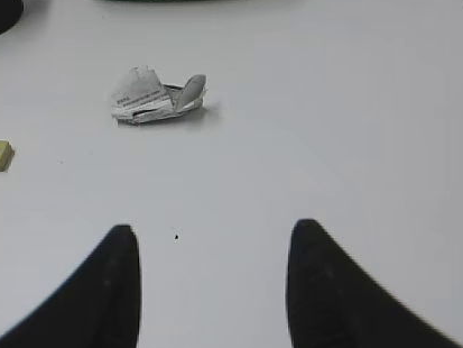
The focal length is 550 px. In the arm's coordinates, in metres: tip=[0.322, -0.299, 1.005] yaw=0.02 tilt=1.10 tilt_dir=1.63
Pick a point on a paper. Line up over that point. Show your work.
Paper: at (154, 98)
Going straight down, the gripper lands: below the picture
Error right in the picture ~ -0.054 m
Error up in the picture ~ 0.237 m
Picture right, in the arm's axes = (cos(yaw), sin(yaw)) = (cos(0.02), sin(0.02)) = (1.000, 0.020)
Picture up, in the arm's axes = (-sin(yaw), cos(yaw)) = (-0.020, 1.000)
Move = error right * picture right + error up * picture up = -0.054 * (1.000, 0.020) + 0.237 * (-0.020, 1.000) = (-0.059, 0.236) m
New position = tip + move = (0.322, -0.299) + (-0.059, 0.236) = (0.263, -0.063) m
Distance to move = sqrt((-0.059)**2 + 0.236**2) = 0.243 m
Lined up to begin with (within 0.02 m)? 0.243 >= 0.02, so no
